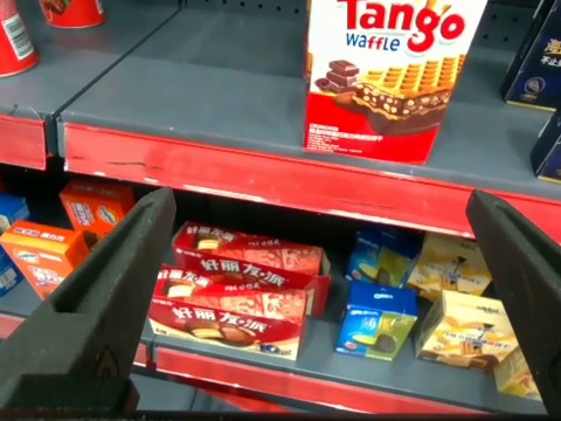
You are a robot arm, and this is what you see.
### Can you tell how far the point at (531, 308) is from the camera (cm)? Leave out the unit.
8.8

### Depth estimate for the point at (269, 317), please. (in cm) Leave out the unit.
53.7

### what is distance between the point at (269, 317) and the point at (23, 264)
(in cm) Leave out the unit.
35.7

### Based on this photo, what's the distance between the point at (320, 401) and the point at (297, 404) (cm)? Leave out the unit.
5.8

